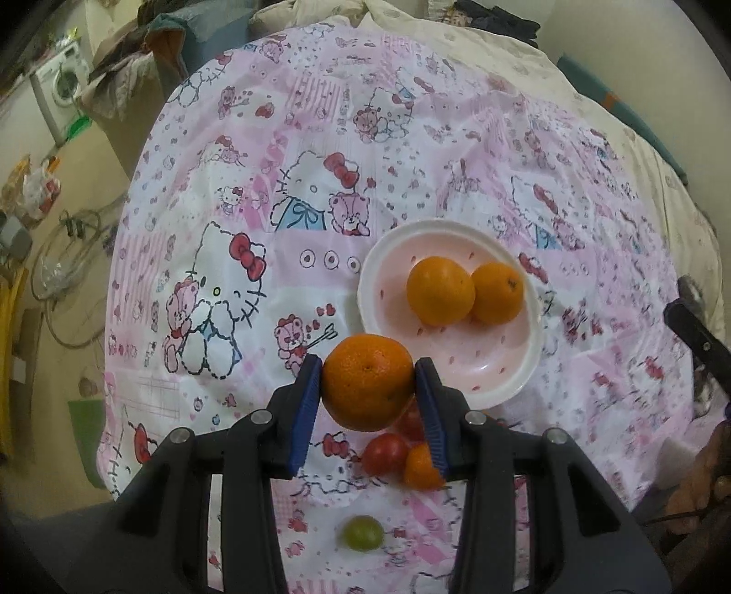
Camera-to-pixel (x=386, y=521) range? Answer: 174 mm
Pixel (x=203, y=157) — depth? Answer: 268 mm
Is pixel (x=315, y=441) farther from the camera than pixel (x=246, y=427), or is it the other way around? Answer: pixel (x=315, y=441)
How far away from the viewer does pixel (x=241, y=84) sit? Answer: 297 mm
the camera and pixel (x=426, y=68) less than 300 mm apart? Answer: nope
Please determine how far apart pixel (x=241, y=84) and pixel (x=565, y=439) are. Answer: 485 mm
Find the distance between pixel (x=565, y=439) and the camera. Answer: 59 mm
